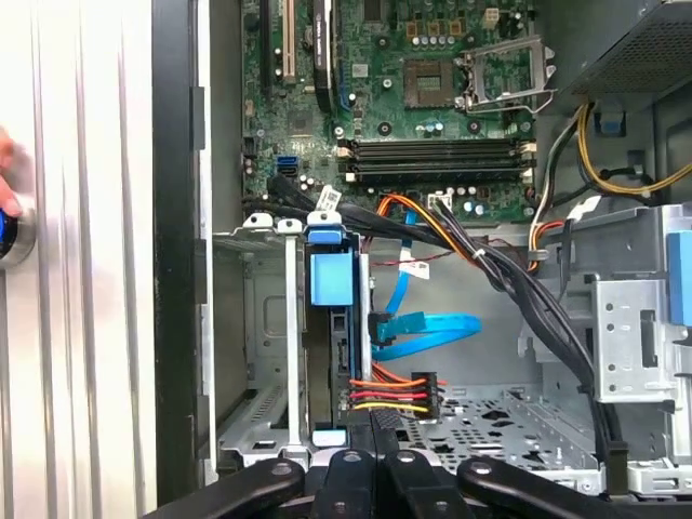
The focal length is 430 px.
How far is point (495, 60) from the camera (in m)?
0.37
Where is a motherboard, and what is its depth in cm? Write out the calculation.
Position in the image: (357, 83)
Opposite edges: (243, 112), (531, 112)
Size in pixels = 531 − 243 = 288 px
Actual size ≈ 24.5 cm
Distance = focal length × actual size / size in pixels = 430 × 24.5 / 288 = 36.6 cm
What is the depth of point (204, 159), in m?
0.22
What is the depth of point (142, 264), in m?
0.39
